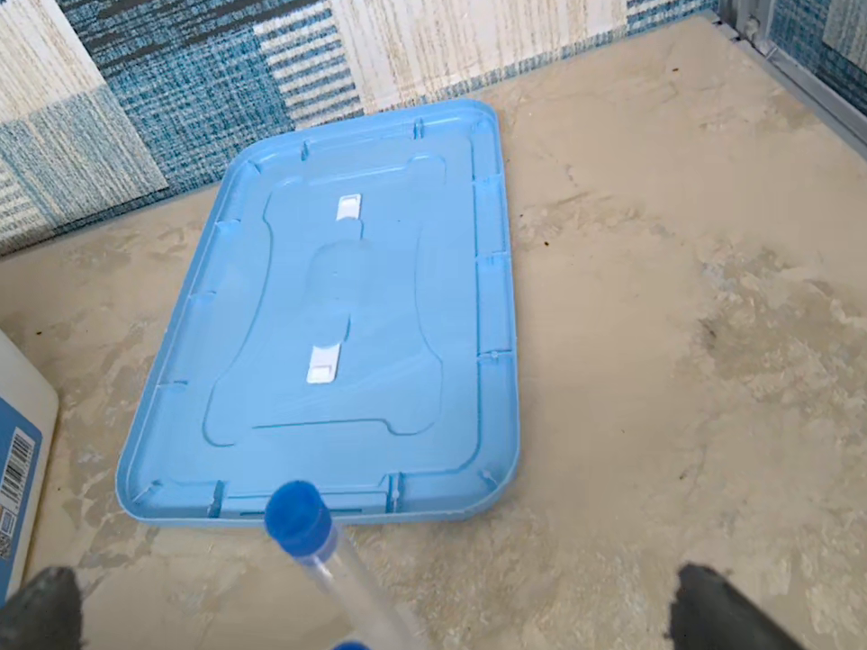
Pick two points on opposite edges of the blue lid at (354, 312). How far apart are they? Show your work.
True size ≈ 24.8 cm
Endpoints: (171, 320), (512, 307)
Size in the image = √((512 − 171)² + (320 − 307)²) = 341 px
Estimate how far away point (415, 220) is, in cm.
45.6
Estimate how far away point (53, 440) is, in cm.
42.7
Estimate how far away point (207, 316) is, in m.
0.453
